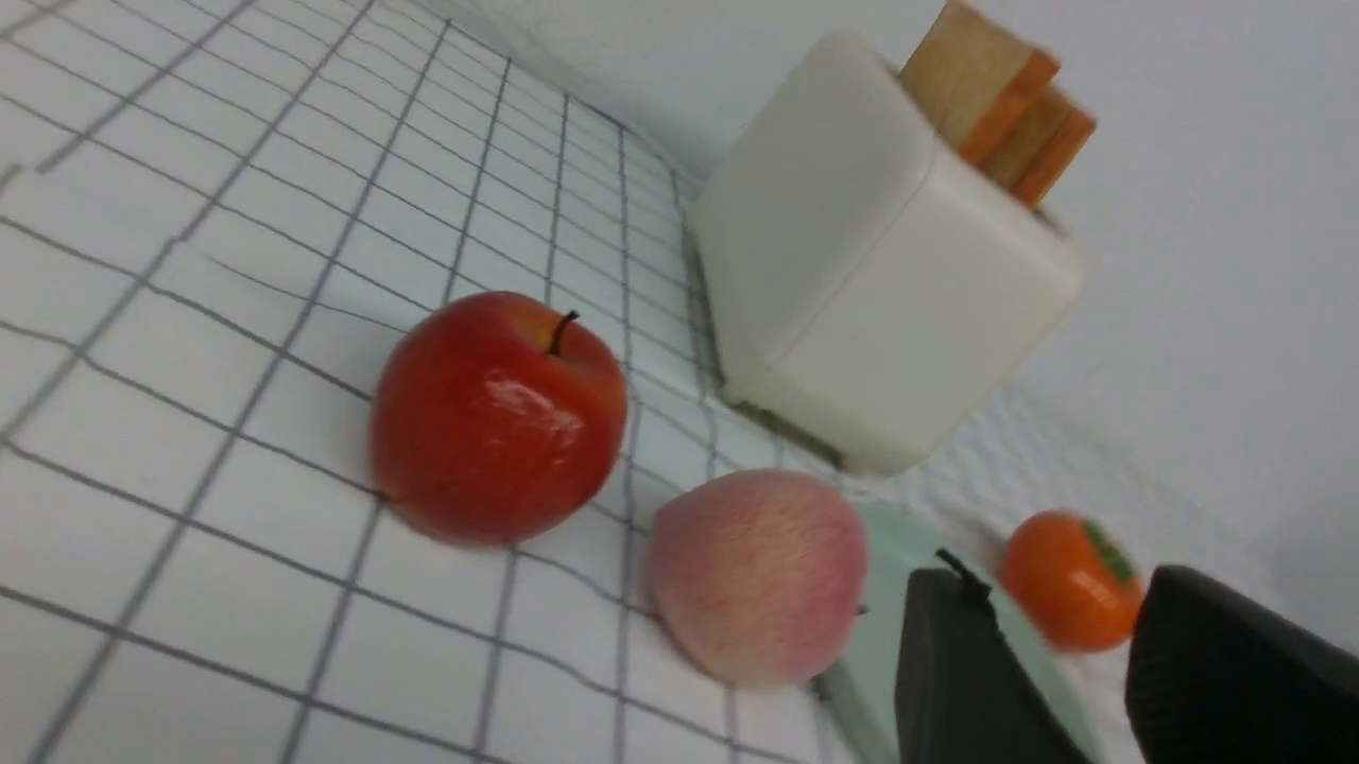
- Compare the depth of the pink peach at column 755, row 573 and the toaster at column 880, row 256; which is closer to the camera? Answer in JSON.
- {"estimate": "pink peach"}
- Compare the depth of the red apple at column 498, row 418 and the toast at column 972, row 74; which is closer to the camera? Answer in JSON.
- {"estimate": "red apple"}
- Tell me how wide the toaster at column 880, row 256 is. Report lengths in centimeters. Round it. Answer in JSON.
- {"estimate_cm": 16}
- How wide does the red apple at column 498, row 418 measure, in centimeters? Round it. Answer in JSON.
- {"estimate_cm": 7}
